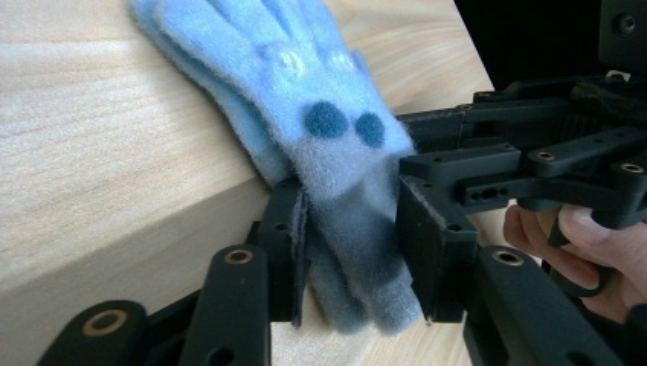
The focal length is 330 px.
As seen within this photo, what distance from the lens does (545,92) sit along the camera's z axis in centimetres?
16.5

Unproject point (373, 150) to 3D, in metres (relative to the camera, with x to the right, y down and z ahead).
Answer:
(0.017, -0.011, 0.113)

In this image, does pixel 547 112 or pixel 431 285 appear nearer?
pixel 431 285

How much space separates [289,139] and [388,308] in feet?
0.195

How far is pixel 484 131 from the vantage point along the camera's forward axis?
6.14 inches

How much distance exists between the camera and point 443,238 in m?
0.067

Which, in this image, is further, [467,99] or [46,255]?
[467,99]

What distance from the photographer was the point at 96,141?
0.255 feet

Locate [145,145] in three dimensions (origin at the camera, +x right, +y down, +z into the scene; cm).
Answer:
(-4.6, -1.0, 8.5)

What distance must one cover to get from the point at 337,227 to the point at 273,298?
3.3 centimetres

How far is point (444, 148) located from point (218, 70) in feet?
0.339

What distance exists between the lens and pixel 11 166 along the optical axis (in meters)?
0.066

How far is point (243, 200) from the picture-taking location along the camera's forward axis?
10.0cm

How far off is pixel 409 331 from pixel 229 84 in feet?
0.385

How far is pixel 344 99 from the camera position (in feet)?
0.369

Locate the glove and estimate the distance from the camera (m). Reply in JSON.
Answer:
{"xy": [305, 99], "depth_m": 0.103}

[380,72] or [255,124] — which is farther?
[380,72]

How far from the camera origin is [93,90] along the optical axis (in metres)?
0.080
